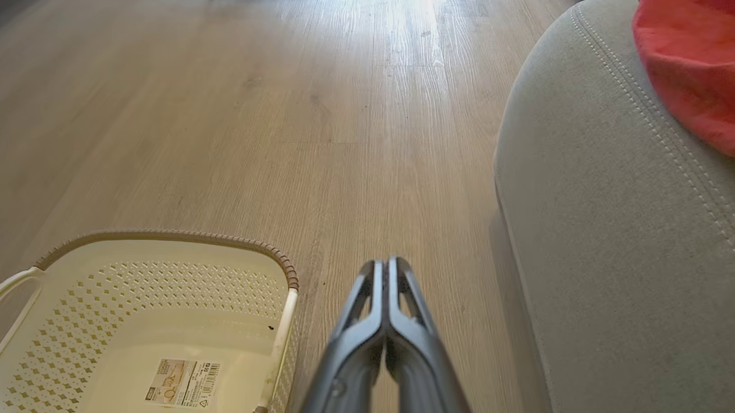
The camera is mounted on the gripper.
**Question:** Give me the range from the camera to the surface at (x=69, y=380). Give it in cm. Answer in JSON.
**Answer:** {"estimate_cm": 45.7}

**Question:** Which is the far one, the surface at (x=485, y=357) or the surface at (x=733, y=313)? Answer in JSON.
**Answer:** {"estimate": "surface at (x=485, y=357)"}

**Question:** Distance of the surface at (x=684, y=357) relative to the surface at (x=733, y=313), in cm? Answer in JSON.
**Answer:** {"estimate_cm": 3.7}

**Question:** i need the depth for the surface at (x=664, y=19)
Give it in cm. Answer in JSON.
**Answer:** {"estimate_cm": 26.2}

